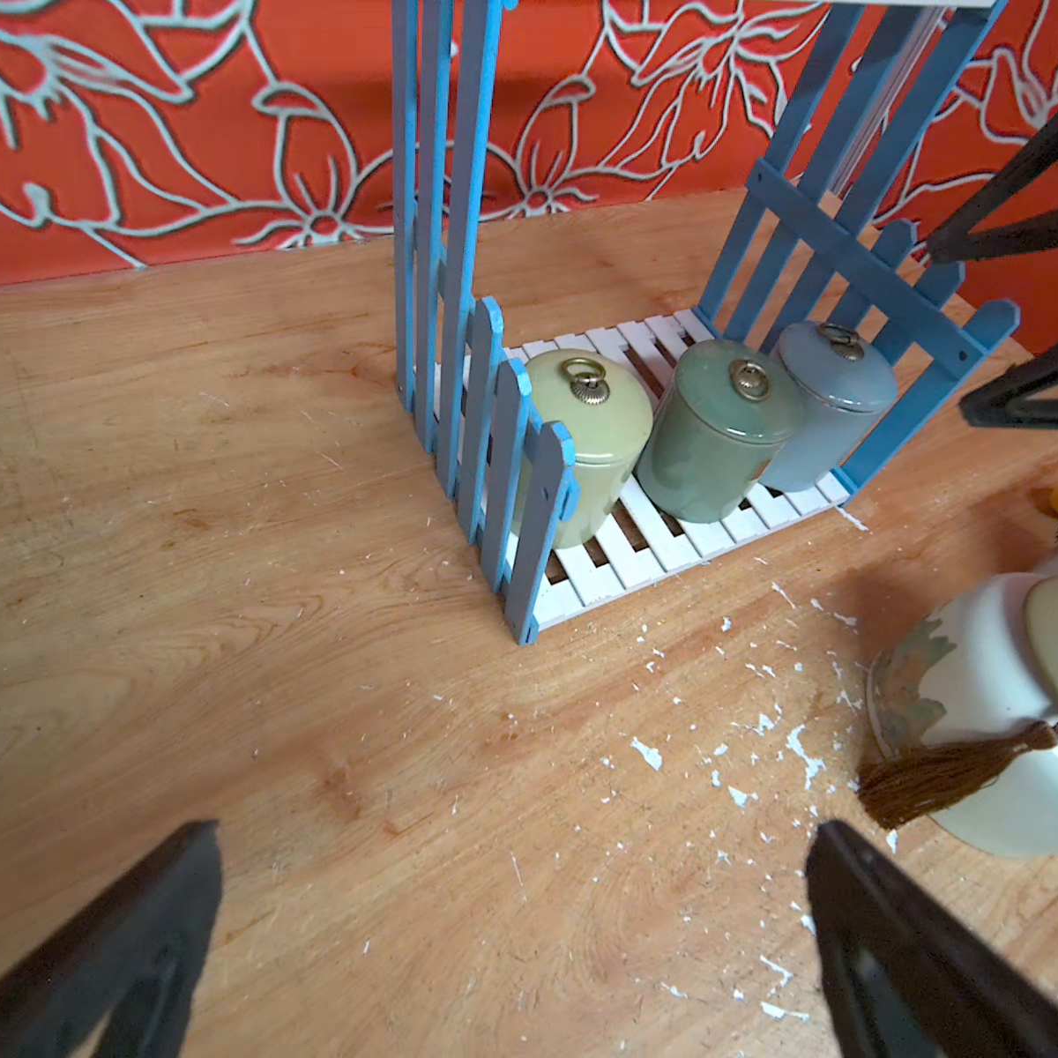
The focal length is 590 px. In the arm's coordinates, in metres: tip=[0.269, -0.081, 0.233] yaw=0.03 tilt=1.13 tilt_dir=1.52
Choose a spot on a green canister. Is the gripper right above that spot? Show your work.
Green canister: at (729, 416)
Where the gripper would land: (432, 943)
Error right in the picture ≈ 0.148 m
Error up in the picture ≈ 0.231 m
Picture right, in the arm's axes = (cos(yaw), sin(yaw)) = (cos(0.03), sin(0.03)) = (1.000, 0.030)
Picture up, in the arm's axes = (-sin(yaw), cos(yaw)) = (-0.030, 1.000)
Move = error right × picture right + error up × picture up = 0.148 × (1.000, 0.030) + 0.231 × (-0.030, 1.000) = (0.141, 0.235) m
Goal = tip + move = (0.269, -0.081) + (0.141, 0.235) = (0.410, 0.154) m
Distance to move = √(0.141² + 0.235²) = 0.274 m
Lined up (within 0.02 m)? 0.274 ≥ 0.02, so no
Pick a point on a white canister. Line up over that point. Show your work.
White canister: at (1017, 648)
Where the gripper would land: (432, 943)
Error right in the picture ≈ 0.276 m
Error up in the picture ≈ 0.109 m
Picture right, in the arm's axes = (cos(yaw), sin(yaw)) = (cos(0.03), sin(0.03)) = (1.000, 0.030)
Picture up, in the arm's axes = (-sin(yaw), cos(yaw)) = (-0.030, 1.000)
Move = error right × picture right + error up × picture up = 0.276 × (1.000, 0.030) + 0.109 × (-0.030, 1.000) = (0.273, 0.117) m
Goal = tip + move = (0.269, -0.081) + (0.273, 0.117) = (0.542, 0.036) m
Distance to move = √(0.273² + 0.117²) = 0.297 m
Lined up to begin with (within 0.02 m)? 0.297 ≥ 0.02, so no
